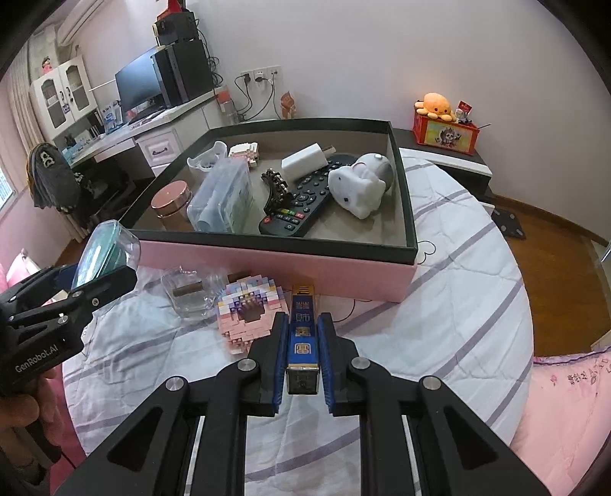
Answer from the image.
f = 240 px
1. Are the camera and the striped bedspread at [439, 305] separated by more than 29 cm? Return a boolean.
false
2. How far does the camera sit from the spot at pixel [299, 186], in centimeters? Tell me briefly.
I'd estimate 24.4 cm.
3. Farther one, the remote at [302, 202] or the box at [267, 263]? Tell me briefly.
The remote is further.
